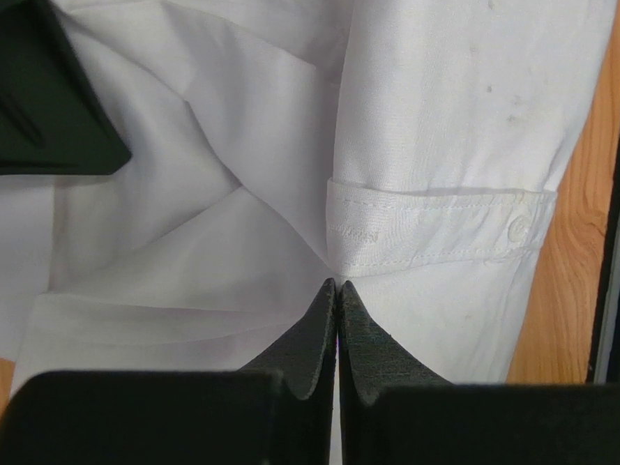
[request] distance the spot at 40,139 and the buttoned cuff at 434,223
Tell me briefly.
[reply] The spot at 40,139 and the buttoned cuff at 434,223 sit about 13.6 cm from each other.
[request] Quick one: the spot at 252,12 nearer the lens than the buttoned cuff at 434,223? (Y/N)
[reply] N
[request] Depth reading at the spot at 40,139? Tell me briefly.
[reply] From the lens, the spot at 40,139 is about 15.5 cm away.
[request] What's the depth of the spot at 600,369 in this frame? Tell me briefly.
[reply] The spot at 600,369 sits 29.1 cm from the camera.
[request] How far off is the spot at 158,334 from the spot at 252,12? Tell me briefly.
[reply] The distance of the spot at 252,12 from the spot at 158,334 is about 14.9 cm.
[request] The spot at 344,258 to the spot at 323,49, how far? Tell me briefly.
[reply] The distance separating the spot at 344,258 and the spot at 323,49 is roughly 9.6 cm.
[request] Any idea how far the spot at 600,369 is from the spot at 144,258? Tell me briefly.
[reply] The 3D distance between the spot at 600,369 and the spot at 144,258 comes to 29.4 cm.
